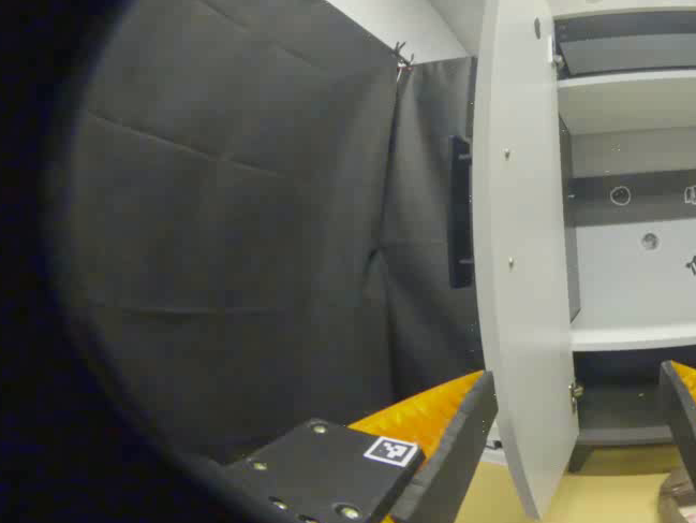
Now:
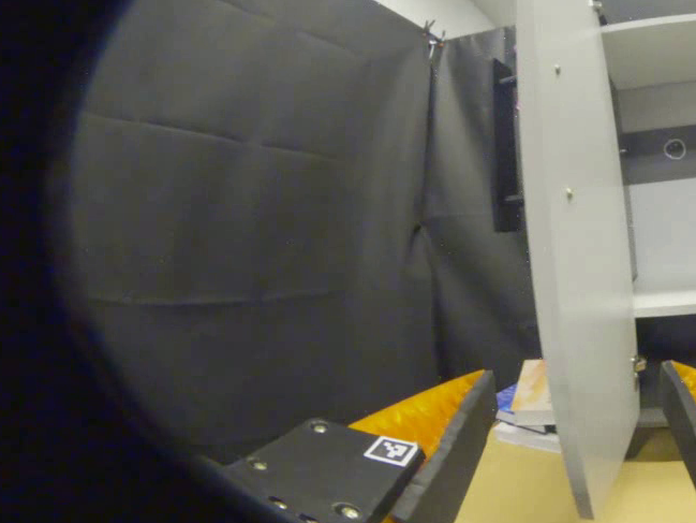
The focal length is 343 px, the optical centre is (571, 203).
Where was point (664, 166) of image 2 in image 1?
[609, 211]
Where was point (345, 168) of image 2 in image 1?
[309, 189]
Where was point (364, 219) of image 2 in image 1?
[323, 240]
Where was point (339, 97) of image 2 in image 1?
[308, 117]
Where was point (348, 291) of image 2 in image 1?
[306, 309]
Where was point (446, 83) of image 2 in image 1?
[410, 109]
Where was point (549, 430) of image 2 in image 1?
[497, 445]
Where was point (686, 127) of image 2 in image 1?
[633, 174]
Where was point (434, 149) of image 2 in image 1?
[394, 175]
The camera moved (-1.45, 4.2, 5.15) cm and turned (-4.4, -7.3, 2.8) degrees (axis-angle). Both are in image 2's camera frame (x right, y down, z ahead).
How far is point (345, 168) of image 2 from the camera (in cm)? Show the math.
Match in image 1: (309, 189)
Lens distortion: too large to triangulate
Estimated depth ≈ 91.6 cm
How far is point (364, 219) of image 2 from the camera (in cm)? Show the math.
Match in image 1: (323, 240)
Lens distortion: too large to triangulate
Estimated depth ≈ 95.8 cm
